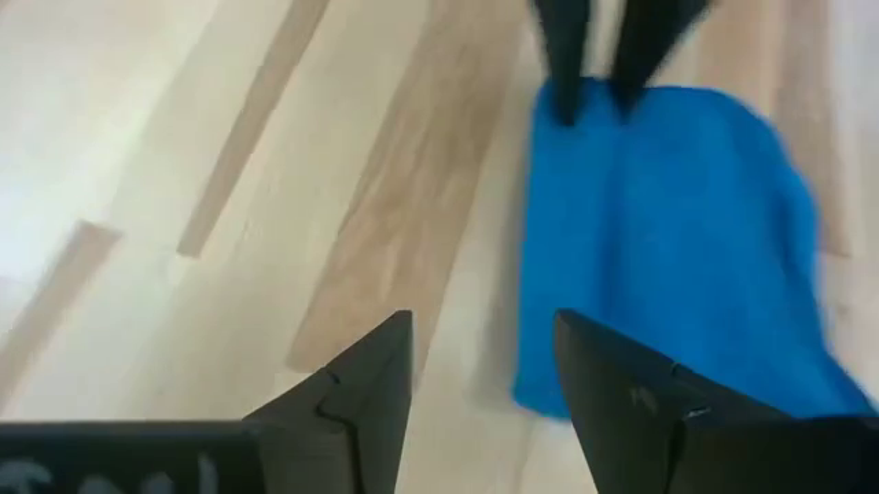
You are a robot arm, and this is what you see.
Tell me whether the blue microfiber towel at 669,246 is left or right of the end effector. right
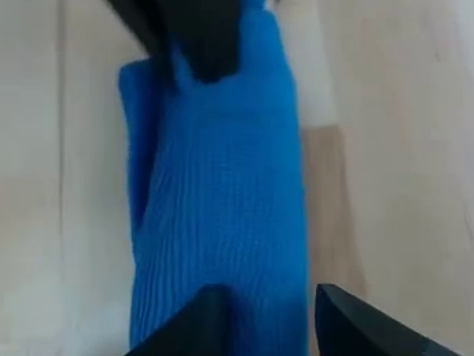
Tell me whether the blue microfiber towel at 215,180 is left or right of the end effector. left
